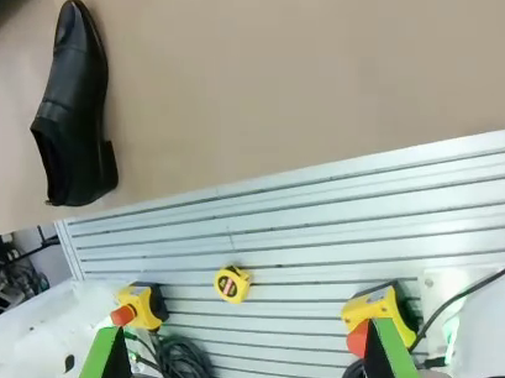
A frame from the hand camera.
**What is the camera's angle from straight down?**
37°

